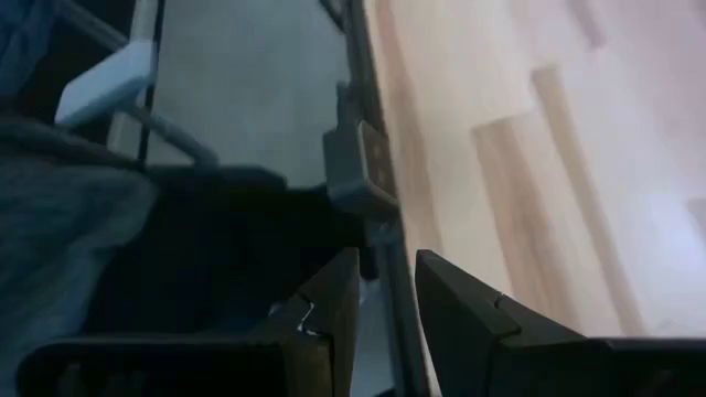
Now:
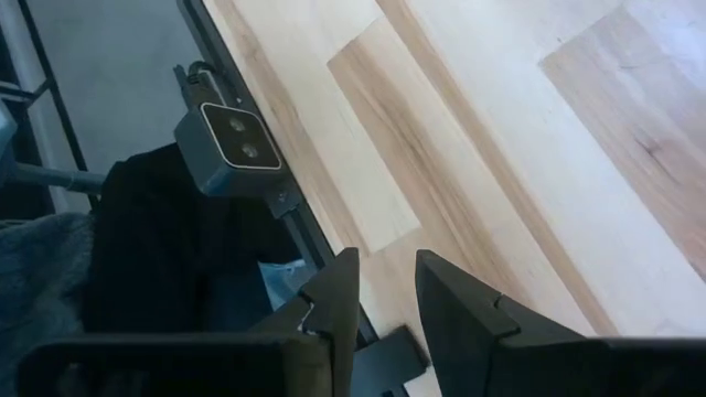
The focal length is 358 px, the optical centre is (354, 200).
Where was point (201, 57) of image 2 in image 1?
[349, 79]
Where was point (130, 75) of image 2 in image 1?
[227, 70]
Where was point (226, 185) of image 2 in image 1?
[353, 197]
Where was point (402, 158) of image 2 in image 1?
[516, 236]
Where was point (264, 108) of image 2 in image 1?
[394, 145]
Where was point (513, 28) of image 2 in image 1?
[667, 163]
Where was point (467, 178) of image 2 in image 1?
[578, 279]
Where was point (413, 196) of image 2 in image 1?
[515, 276]
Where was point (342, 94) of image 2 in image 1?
[476, 160]
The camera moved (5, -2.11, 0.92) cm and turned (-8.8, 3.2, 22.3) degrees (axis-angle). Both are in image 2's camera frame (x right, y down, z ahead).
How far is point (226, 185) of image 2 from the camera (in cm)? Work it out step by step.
Same point in image 1: (353, 197)
Lens distortion: small
Corrected for the turn = (353, 197) rotated by (8.8, -3.2, -22.3) degrees = (322, 147)
Shift in x = 322 - 226 = 96 px
Pixels from centre = 322 - 354 = -32 px
Depth = (focal length * move right - pixels from centre * move ahead) / shift = (358 * 5 - (-32) * 0.92) / 96 = (1790 - (-29.44)) / 96 = 1819.44 / 96 = 19.0 cm
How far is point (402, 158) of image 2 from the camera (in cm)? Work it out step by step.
Same point in image 1: (516, 236)
Lens distortion: small
Corrected for the turn = (516, 236) rotated by (8.8, -3.2, -22.3) degrees = (485, 123)
Shift in x = 485 - 402 = 83 px
Pixels from centre = 485 - 354 = 131 px
Depth = (focal length * move right - pixels from centre * move ahead) / shift = (358 * 5 - 131 * 0.92) / 83 = (1790 - 120.52) / 83 = 1669.48 / 83 = 20.1 cm
